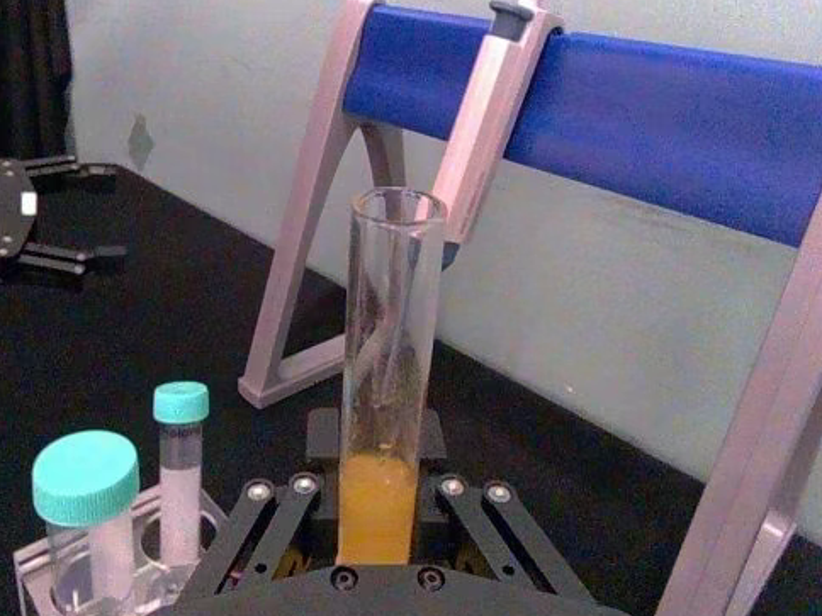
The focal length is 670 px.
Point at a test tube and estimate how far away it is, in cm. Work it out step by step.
Location: (182, 403)
Edge pixels: (180, 382), (180, 565)
Size in the image = 565 − 382 = 183 px
Physical size ≈ 7.1 cm
Distance = focal length × physical size / size in the image = 670 × 7.1 / 183 = 26.0 cm
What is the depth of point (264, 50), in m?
0.66
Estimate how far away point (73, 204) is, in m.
0.78
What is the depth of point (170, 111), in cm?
80.7
